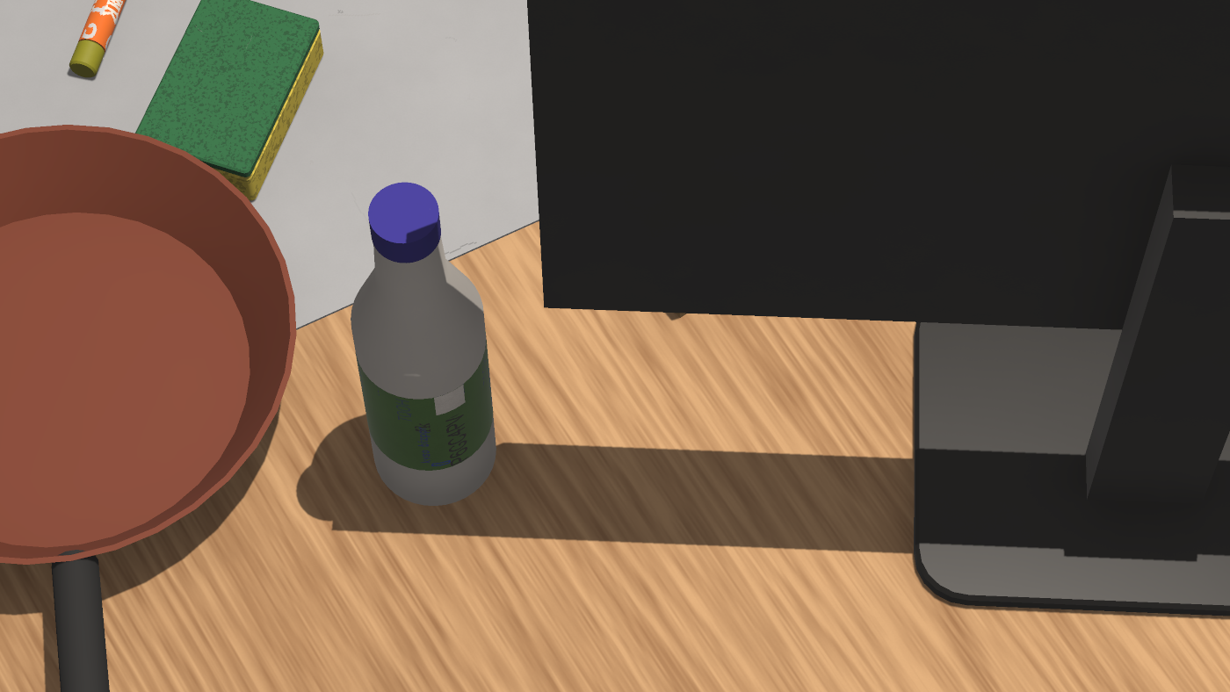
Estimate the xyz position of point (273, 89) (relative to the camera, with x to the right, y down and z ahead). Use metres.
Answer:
(-0.174, -0.131, 1.568)

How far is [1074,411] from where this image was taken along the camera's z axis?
1.505 meters

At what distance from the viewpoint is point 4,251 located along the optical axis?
5.103ft

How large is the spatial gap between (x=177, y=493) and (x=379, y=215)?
0.254 m

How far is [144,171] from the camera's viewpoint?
1547 millimetres

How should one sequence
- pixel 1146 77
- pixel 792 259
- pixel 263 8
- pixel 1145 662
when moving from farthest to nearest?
pixel 263 8, pixel 1145 662, pixel 792 259, pixel 1146 77

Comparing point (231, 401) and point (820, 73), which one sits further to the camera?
point (231, 401)

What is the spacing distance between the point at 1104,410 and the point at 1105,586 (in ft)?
0.294

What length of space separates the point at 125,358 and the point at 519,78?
0.255 meters

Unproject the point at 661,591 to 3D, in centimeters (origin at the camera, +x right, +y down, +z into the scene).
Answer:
(2.2, 11.7, 147.3)

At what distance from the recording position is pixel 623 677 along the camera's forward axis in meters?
1.452

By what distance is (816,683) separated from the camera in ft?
4.758

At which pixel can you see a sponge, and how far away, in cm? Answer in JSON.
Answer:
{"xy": [235, 87], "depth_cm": 156.9}

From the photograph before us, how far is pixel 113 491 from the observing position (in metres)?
1.493

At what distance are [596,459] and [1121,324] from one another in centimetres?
27.5

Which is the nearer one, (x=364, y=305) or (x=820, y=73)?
(x=820, y=73)

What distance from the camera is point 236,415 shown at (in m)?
1.511

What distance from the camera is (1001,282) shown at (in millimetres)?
1352
